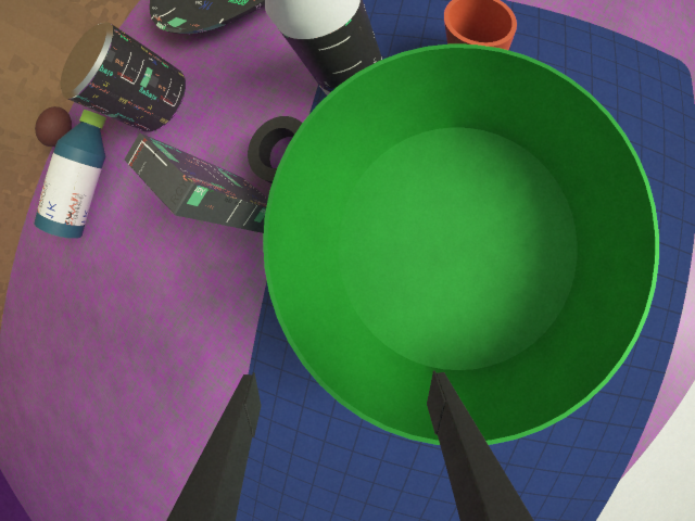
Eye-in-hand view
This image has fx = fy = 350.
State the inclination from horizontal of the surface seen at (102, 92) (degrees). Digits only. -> 90
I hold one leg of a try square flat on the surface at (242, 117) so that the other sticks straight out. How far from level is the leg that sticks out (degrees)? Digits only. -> 90
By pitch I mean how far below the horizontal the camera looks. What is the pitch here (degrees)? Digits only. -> 75
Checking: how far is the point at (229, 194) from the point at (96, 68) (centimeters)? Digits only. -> 17.2
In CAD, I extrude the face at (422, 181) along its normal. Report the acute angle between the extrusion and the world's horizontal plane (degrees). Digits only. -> 90
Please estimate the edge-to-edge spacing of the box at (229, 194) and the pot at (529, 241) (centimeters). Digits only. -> 2.3
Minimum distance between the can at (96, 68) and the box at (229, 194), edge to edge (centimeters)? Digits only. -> 11.4
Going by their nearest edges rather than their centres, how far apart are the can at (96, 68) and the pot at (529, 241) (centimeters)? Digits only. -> 18.3
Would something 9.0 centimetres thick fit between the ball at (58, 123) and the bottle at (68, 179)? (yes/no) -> no
